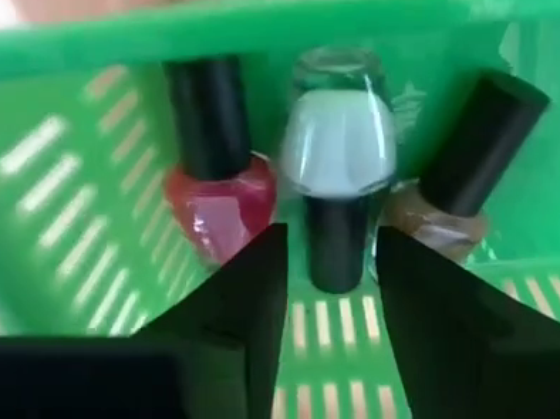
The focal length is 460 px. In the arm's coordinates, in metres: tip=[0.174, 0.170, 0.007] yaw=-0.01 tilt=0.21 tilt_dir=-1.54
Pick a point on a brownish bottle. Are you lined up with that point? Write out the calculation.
Brownish bottle: pixel (445, 215)
Where the gripper would land: (333, 233)
Offset right in the image ≈ 0.027 m
Offset up in the image ≈ 0.004 m
Image right, in the arm's axes = (cos(yaw), sin(yaw)) = (cos(-0.01), sin(-0.01)) = (1.000, -0.010)
Image up, in the arm's axes = (-sin(yaw), cos(yaw)) = (0.010, 1.000)
Move = offset right · image right + offset up · image up = 0.027 · (1.000, -0.010) + 0.004 · (0.010, 1.000) = (0.027, 0.004) m
Target = tip + move = (0.174, 0.170) + (0.027, 0.004) = (0.201, 0.174) m
Distance to move = √(0.027² + 0.004²) = 0.027 m
Lined up (within 0.02 m)? 0.027 ≥ 0.02, so no
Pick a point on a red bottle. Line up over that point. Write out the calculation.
Red bottle: pixel (218, 198)
Where the gripper would land: (333, 233)
Offset right in the image ≈ -0.027 m
Offset up in the image ≈ 0.011 m
Image right, in the arm's axes = (cos(yaw), sin(yaw)) = (cos(-0.01), sin(-0.01)) = (1.000, -0.010)
Image up, in the arm's axes = (-sin(yaw), cos(yaw)) = (0.010, 1.000)
Move = offset right · image right + offset up · image up = -0.027 · (1.000, -0.010) + 0.011 · (0.010, 1.000) = (-0.027, 0.011) m
Target = tip + move = (0.174, 0.170) + (-0.027, 0.011) = (0.147, 0.181) m
Distance to move = √((-0.027)² + 0.011²) = 0.029 m
Lined up before the move (within 0.02 m)? 0.029 ≥ 0.02, so no
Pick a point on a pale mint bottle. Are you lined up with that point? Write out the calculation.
Pale mint bottle: pixel (337, 145)
Where the gripper would land: (333, 233)
Offset right in the image ≈ -0.001 m
Offset up in the image ≈ 0.027 m
Image right, in the arm's axes = (cos(yaw), sin(yaw)) = (cos(-0.01), sin(-0.01)) = (1.000, -0.010)
Image up, in the arm's axes = (-sin(yaw), cos(yaw)) = (0.010, 1.000)
Move = offset right · image right + offset up · image up = -0.001 · (1.000, -0.010) + 0.027 · (0.010, 1.000) = (-0.001, 0.027) m
Target = tip + move = (0.174, 0.170) + (-0.001, 0.027) = (0.173, 0.197) m
Distance to move = √((-0.001)² + 0.027²) = 0.027 m
Lined up (within 0.02 m)? 0.027 ≥ 0.02, so no
